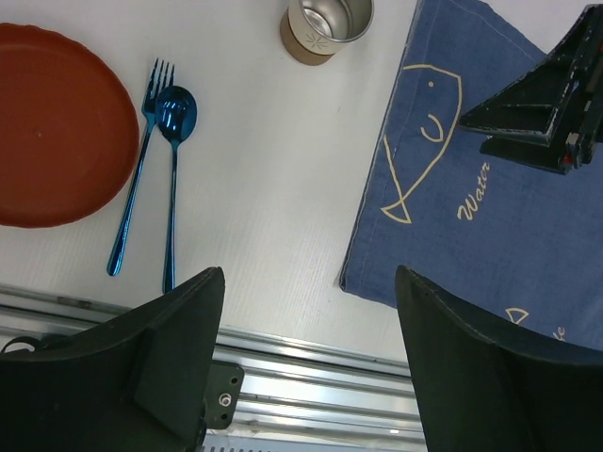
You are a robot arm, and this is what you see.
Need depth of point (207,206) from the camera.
39 centimeters.
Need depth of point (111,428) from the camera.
7 centimeters.
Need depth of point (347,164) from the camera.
44 centimeters.
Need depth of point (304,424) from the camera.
44 centimeters.
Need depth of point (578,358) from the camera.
5 centimeters.
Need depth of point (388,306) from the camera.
47 centimeters.
